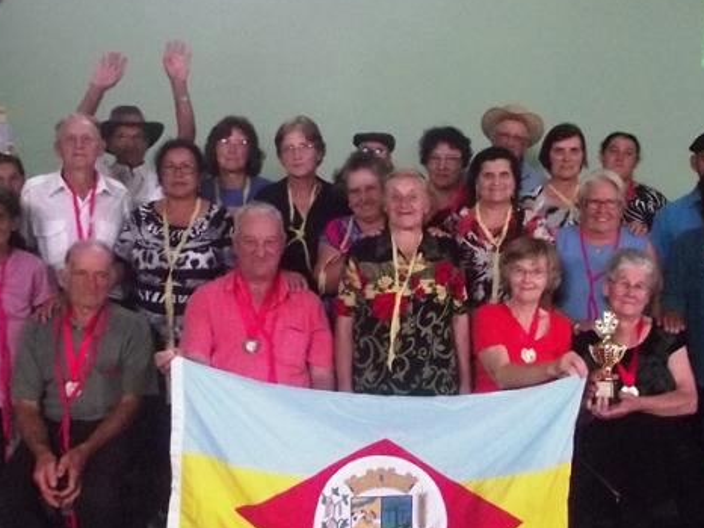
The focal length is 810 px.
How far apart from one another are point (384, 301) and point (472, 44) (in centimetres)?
257

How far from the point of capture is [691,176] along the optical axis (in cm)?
481

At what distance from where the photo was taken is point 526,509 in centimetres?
243

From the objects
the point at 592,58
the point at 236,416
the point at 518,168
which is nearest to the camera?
the point at 236,416

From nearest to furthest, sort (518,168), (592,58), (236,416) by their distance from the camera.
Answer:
(236,416) → (518,168) → (592,58)

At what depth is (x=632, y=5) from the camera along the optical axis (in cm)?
469

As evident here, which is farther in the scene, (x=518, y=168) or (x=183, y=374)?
(x=518, y=168)

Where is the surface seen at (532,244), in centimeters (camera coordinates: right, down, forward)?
(61, -7, 271)

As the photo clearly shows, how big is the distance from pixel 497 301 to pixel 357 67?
2.37 m

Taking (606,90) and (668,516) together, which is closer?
(668,516)

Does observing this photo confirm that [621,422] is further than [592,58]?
No

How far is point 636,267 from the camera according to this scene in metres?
2.67

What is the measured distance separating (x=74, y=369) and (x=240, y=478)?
75cm

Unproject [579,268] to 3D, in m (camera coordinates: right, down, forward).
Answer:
(0.86, 0.02, 3.04)

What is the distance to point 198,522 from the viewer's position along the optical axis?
94.5 inches

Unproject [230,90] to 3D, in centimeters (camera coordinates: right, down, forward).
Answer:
(-73, -104, 489)

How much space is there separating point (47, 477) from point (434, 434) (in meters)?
1.24

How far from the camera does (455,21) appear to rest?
475 centimetres

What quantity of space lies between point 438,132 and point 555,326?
1178 mm

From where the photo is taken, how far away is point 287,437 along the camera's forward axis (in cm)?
241

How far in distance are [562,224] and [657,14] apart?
6.76ft

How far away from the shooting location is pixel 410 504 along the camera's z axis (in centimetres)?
239

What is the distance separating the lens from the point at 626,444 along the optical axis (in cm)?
276
